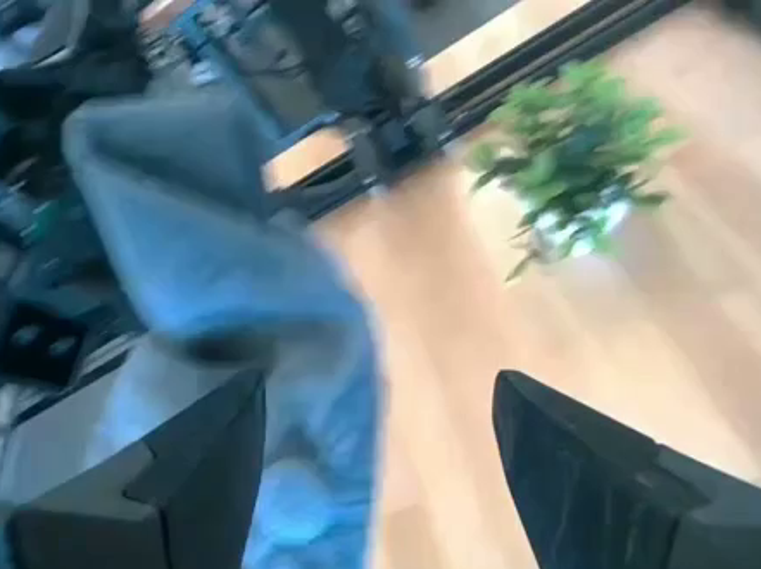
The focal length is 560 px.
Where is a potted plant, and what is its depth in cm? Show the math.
Location: (578, 140)
Edge pixels: (548, 80), (608, 245)
Span in the image = √((608 − 548)² + (245 − 80)²) = 176 px
Actual span ≈ 14.6 cm
Distance from the camera = focal length × actual span / span in the image = 560 × 14.6 / 176 = 46.5 cm
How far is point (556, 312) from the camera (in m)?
0.523
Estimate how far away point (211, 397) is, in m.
0.090
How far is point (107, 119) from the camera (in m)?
0.128
